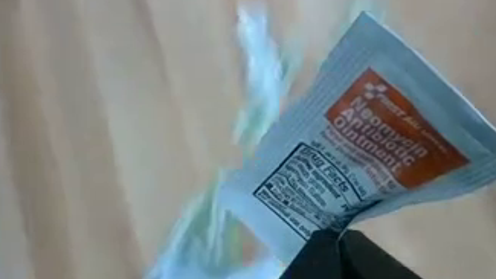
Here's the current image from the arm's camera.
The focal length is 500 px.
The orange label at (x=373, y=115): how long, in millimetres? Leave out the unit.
24
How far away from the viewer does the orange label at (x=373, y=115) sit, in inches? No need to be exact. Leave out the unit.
4
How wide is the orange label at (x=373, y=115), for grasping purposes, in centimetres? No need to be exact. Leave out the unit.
1
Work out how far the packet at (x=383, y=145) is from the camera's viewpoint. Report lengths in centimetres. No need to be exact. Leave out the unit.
9
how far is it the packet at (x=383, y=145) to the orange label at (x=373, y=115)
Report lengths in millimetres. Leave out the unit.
6
